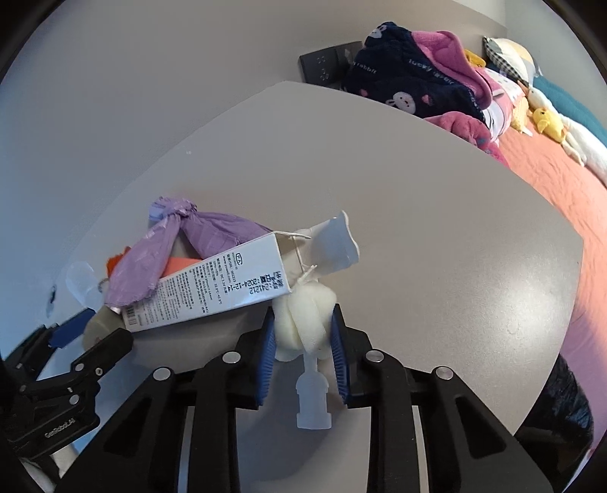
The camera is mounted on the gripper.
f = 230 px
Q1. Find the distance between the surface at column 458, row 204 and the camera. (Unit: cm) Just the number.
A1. 15.1

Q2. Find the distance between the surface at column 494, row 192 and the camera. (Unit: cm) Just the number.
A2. 14.8

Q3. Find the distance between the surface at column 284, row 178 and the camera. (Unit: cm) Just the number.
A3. 20.0

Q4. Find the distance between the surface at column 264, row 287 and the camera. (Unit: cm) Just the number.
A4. 9.9

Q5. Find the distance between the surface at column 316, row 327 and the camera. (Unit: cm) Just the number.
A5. 11.0

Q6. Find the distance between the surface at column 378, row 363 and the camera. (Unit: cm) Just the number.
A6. 7.2

